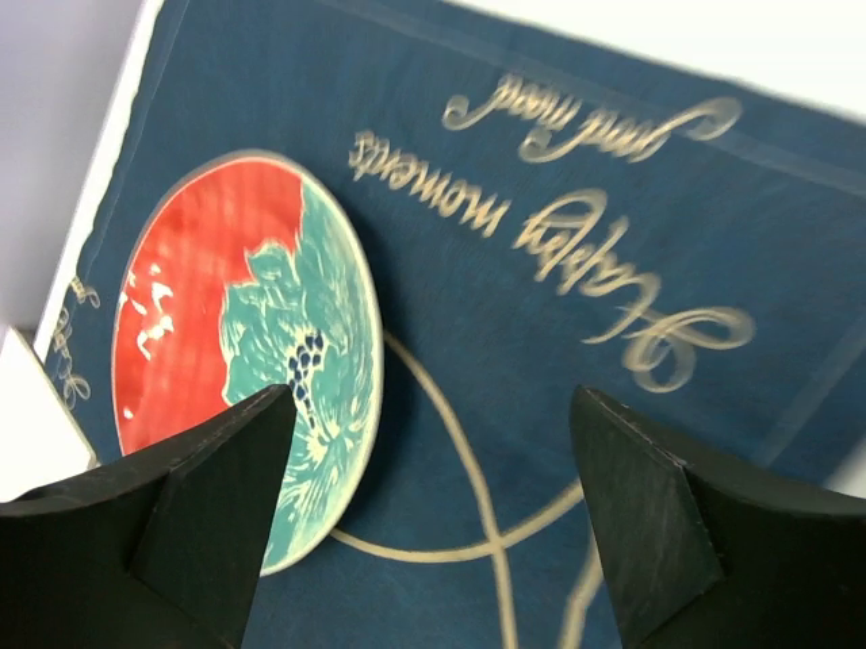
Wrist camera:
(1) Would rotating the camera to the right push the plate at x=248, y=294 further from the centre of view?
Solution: yes
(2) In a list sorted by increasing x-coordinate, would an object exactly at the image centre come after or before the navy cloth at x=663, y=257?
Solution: before
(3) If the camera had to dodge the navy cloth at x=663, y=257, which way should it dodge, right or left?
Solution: left
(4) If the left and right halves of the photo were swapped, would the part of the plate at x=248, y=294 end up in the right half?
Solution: yes
